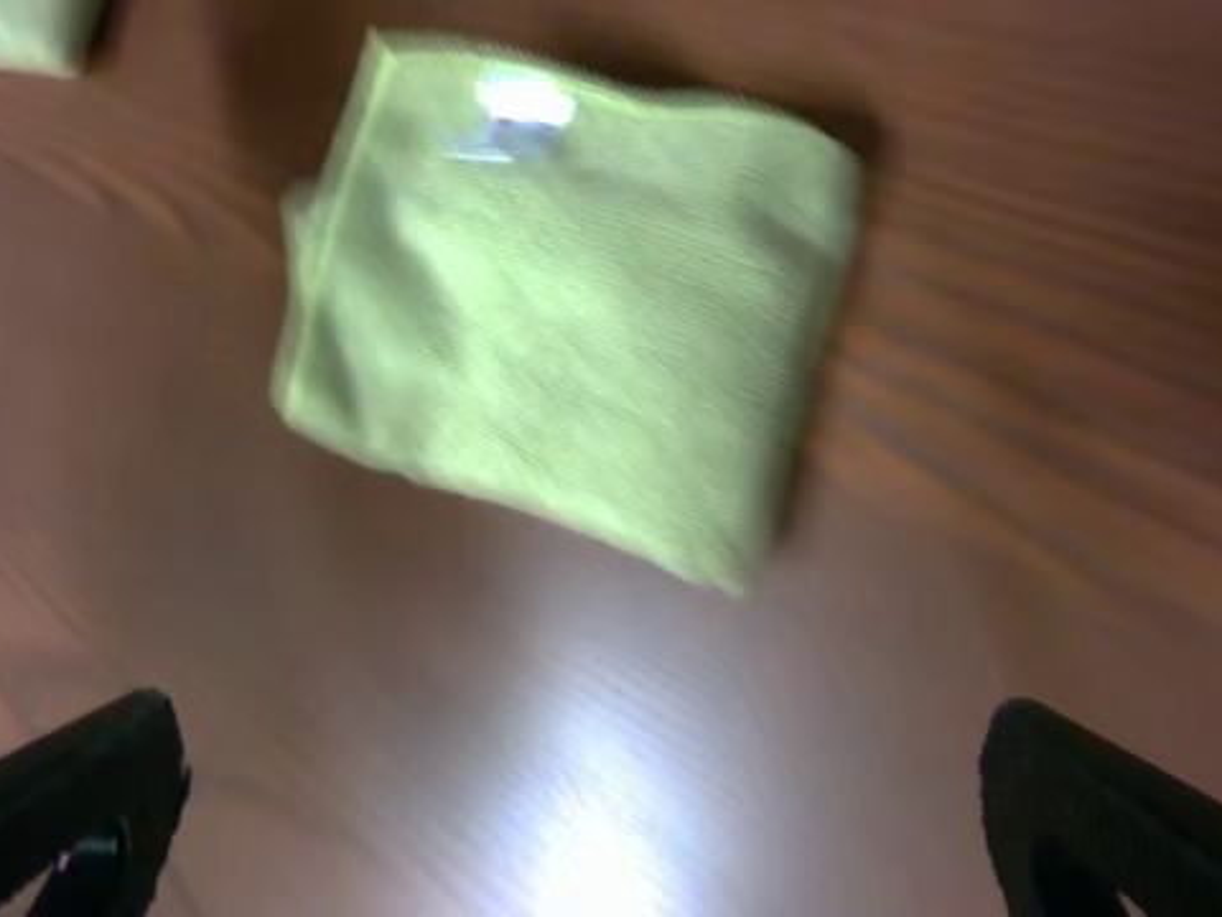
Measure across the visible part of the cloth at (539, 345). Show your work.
Physical size ≈ 12.1 cm
Endpoints: (495, 504), (613, 84)
Size in the image = √((613 - 495)² + (504 - 84)²) = 436 px
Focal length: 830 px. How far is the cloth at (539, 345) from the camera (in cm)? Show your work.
Distance = focal length · physical size / size in the image = 830 · 12.1 / 436 = 23.0 cm
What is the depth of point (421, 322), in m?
0.239
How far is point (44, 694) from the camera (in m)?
0.364
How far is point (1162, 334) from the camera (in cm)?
20.3
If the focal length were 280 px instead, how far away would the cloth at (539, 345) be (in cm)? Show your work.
Distance = focal length · physical size / size in the image = 280 · 12.1 / 436 = 7.8 cm
